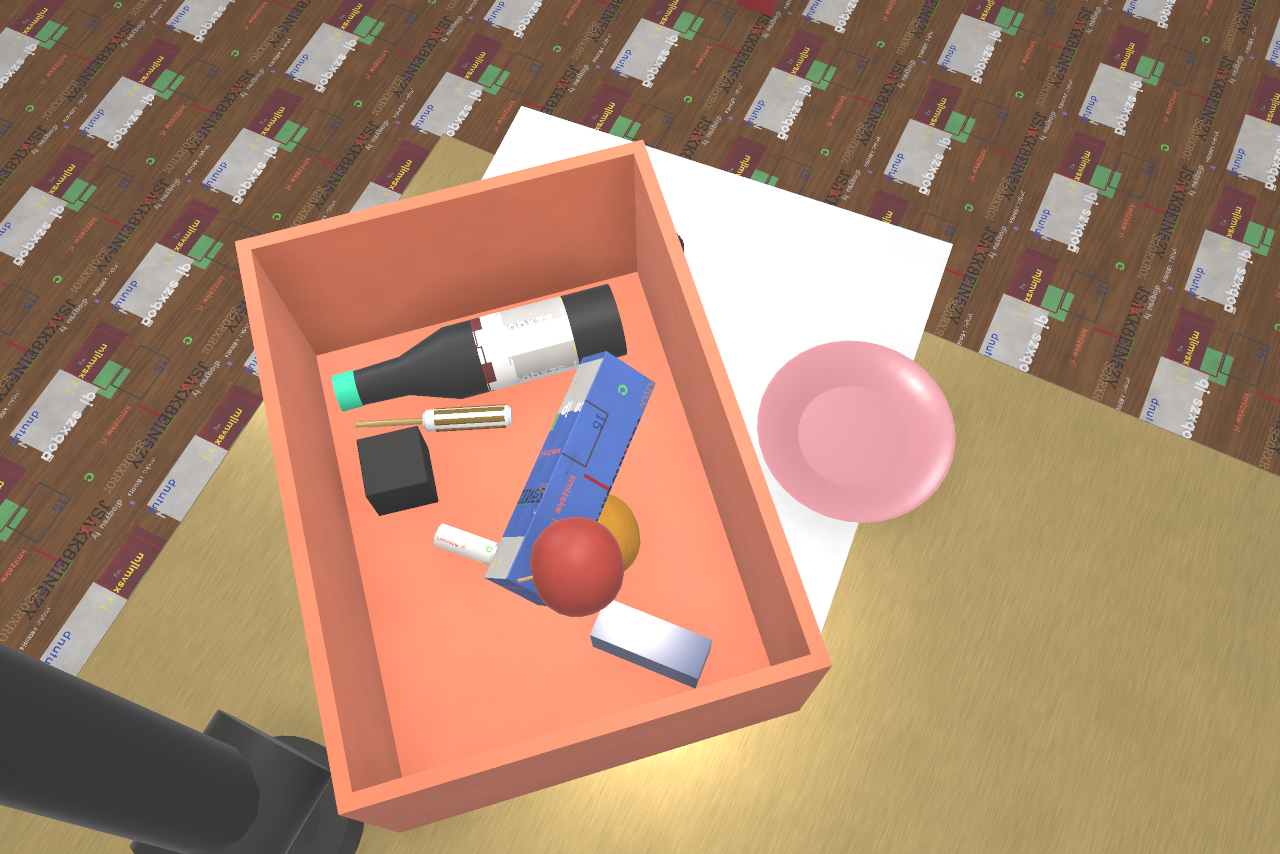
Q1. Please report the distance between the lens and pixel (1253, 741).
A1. It's roughly 82.6 centimetres from the lens.

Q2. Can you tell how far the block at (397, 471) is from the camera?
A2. The block at (397, 471) sits about 86.1 centimetres away.

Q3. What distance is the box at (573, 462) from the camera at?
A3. The depth is 79.6 centimetres.

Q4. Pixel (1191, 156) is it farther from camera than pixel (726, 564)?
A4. yes

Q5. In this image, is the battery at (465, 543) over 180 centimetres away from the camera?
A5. no

